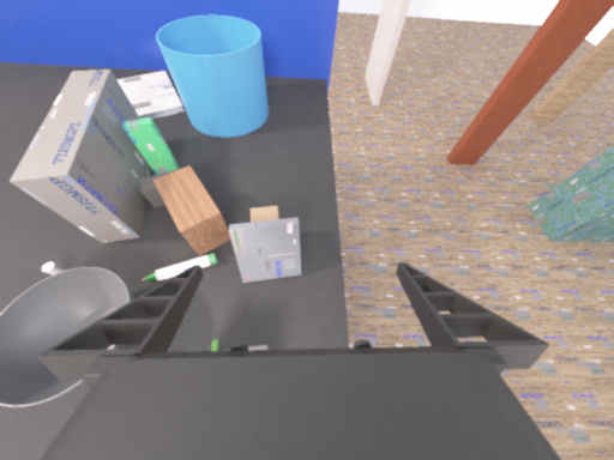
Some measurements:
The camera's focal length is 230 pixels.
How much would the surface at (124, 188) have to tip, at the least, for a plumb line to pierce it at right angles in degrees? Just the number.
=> 90
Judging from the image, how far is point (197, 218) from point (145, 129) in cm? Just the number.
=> 20.8
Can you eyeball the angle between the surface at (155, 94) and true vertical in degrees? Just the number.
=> 90
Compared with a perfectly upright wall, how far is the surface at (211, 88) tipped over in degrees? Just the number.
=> 0
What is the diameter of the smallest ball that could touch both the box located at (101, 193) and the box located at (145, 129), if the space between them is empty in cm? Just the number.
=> 1.1
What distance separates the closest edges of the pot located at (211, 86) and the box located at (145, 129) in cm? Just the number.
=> 11.5
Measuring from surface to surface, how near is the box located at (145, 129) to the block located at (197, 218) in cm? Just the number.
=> 9.4
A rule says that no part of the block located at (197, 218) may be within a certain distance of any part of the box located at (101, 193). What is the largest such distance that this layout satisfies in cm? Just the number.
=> 5.3
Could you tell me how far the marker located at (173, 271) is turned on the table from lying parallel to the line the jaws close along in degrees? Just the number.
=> 20
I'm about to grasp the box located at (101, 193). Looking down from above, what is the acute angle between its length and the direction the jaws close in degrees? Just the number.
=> 78
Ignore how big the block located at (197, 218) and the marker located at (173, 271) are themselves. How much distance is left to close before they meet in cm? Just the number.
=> 0.9
